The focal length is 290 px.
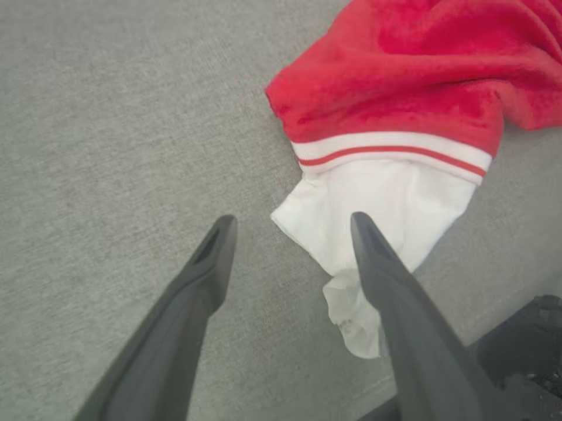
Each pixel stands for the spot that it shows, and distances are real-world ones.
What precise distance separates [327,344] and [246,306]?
0.158ft

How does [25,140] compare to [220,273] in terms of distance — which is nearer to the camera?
[220,273]

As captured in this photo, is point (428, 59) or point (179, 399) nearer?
point (179, 399)

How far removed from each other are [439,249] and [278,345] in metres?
0.109

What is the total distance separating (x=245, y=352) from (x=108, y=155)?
133mm

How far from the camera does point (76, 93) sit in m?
0.180

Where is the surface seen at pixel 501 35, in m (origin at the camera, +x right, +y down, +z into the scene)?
(0.132, -0.105, 0.153)

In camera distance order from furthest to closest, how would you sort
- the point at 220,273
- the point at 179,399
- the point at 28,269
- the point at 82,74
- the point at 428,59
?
the point at 82,74
the point at 28,269
the point at 428,59
the point at 220,273
the point at 179,399

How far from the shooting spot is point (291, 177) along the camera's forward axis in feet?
0.556

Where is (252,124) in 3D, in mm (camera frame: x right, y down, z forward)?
(-17, -52, 175)

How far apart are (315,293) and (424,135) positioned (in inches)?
4.01

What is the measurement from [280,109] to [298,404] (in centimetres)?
15.1

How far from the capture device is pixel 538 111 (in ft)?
0.504

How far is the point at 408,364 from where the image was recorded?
0.198ft

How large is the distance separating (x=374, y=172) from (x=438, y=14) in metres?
0.097

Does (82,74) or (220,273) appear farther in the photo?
(82,74)

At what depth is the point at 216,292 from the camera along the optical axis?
0.278ft

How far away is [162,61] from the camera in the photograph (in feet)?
0.613

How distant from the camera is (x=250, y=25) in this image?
0.646 ft

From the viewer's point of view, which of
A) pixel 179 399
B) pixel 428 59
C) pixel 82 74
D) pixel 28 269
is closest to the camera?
pixel 179 399

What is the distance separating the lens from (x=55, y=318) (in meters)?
0.150

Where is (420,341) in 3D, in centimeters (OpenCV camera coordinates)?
(3.0, 2.9, 6.0)

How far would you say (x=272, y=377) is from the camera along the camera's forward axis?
150 millimetres
